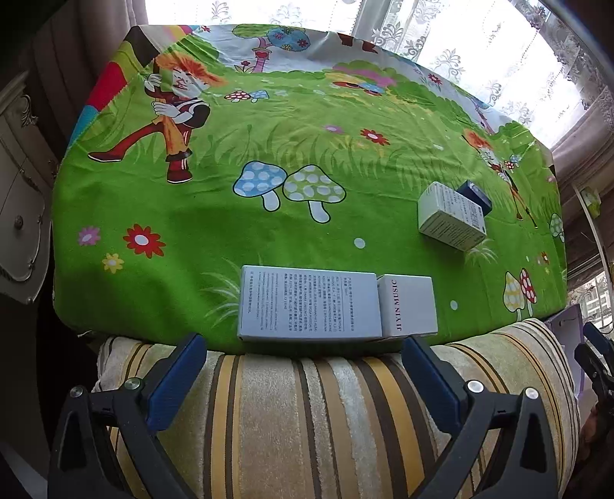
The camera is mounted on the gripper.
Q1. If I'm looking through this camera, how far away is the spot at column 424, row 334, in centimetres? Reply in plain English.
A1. Along the camera's viewing axis, the spot at column 424, row 334 is 13.7 centimetres out.

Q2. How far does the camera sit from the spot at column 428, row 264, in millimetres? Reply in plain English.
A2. The estimated depth of the spot at column 428, row 264 from the camera is 205 millimetres.

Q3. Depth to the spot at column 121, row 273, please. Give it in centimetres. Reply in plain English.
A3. The spot at column 121, row 273 lies at roughly 13.4 centimetres from the camera.

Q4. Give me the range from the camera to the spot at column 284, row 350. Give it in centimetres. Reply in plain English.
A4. In this image, the depth of the spot at column 284, row 350 is roughly 14.8 centimetres.

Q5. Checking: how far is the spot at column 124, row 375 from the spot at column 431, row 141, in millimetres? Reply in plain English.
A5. Straight-line distance, the spot at column 124, row 375 to the spot at column 431, row 141: 466 millimetres.

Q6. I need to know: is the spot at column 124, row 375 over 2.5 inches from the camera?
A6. yes

